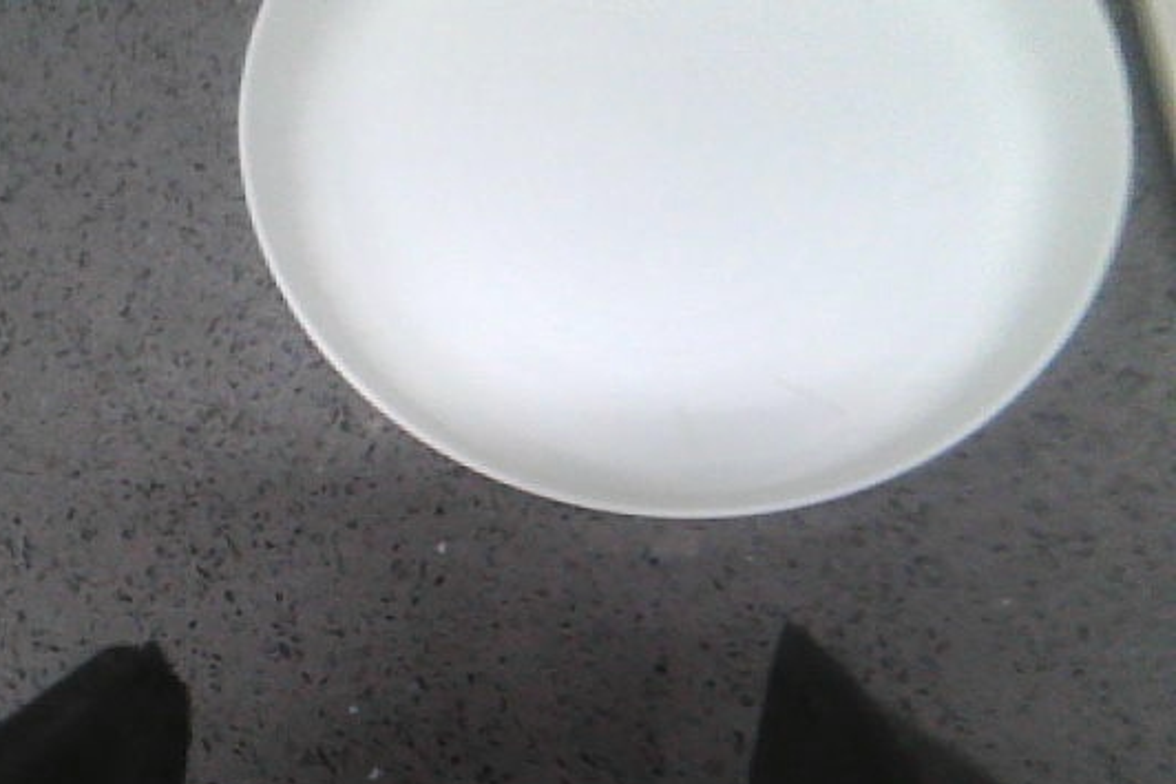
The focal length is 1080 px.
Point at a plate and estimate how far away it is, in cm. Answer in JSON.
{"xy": [653, 255], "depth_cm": 24.0}
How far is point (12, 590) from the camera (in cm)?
23.1
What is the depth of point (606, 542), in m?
0.225
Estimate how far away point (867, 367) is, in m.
0.230
